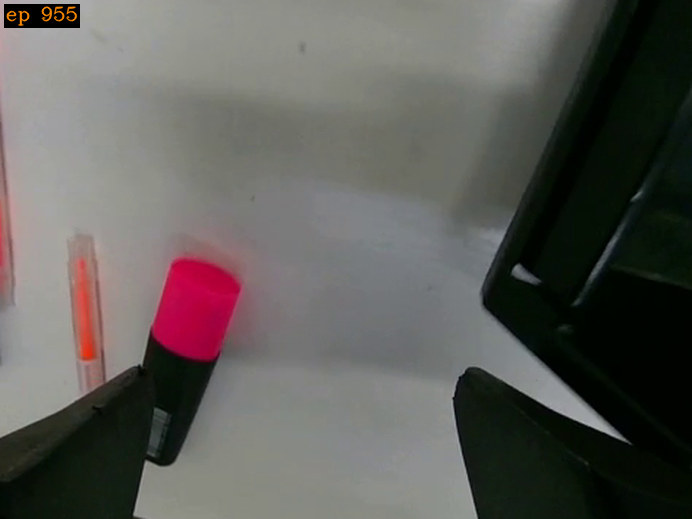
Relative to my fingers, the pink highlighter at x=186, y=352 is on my left.
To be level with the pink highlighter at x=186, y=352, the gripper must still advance 41 mm.
